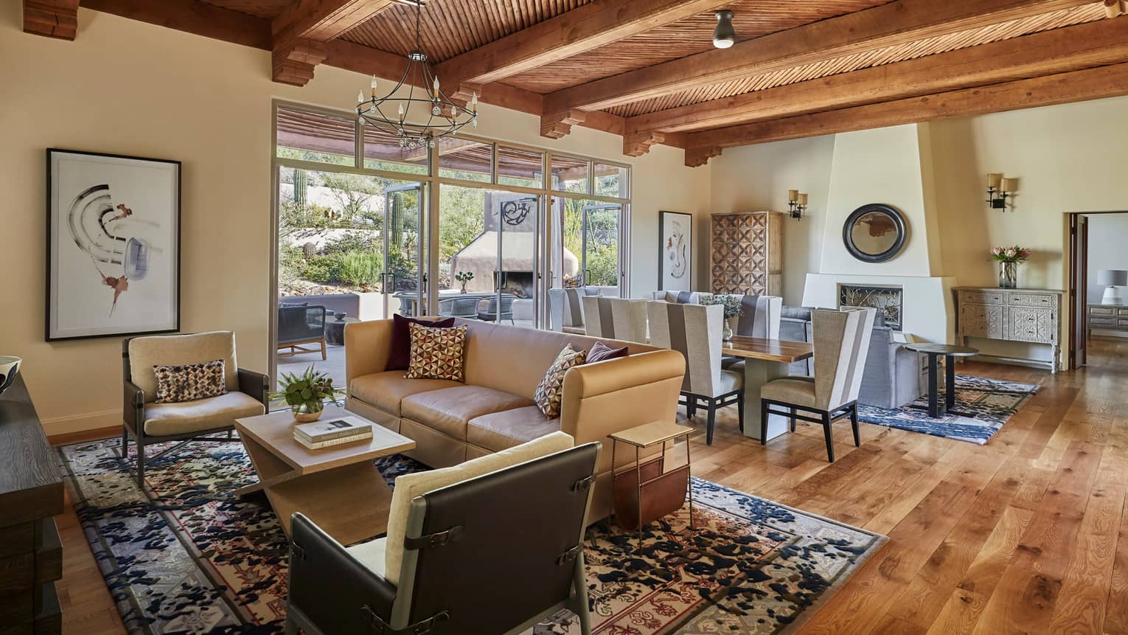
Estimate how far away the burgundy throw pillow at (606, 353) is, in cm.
336.9
